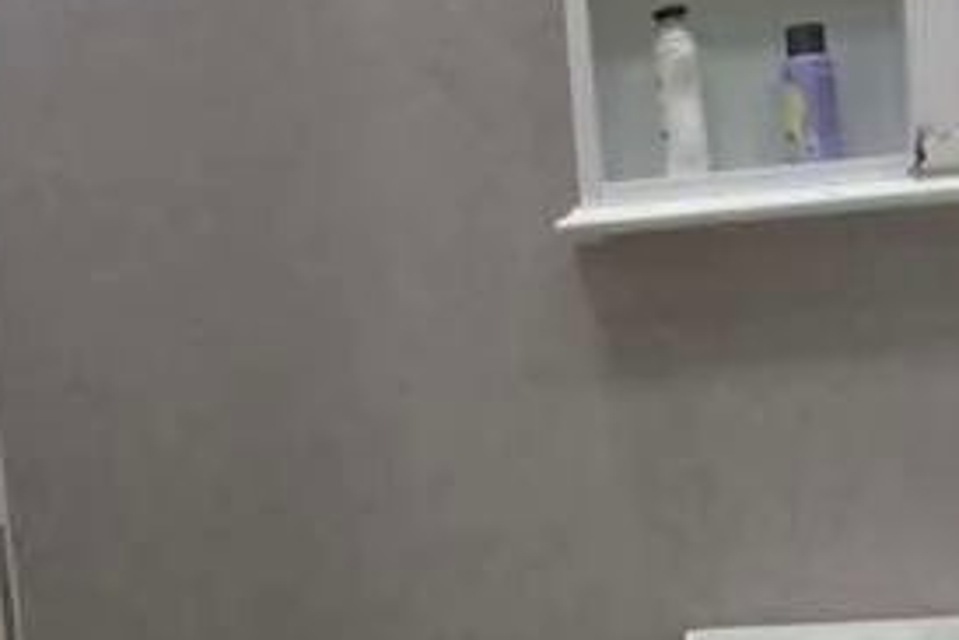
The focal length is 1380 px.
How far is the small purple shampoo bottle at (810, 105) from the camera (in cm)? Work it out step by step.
Physical size ≈ 11.7 cm
Edge pixels: (800, 25), (817, 160)
Size in the image = √((817 - 800)² + (160 - 25)²) = 136 px
Depth = focal length × physical size / size in the image = 1380 × 11.7 / 136 = 118.7 cm
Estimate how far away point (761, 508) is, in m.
1.269
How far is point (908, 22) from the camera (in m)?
1.102
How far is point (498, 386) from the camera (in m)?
1.298
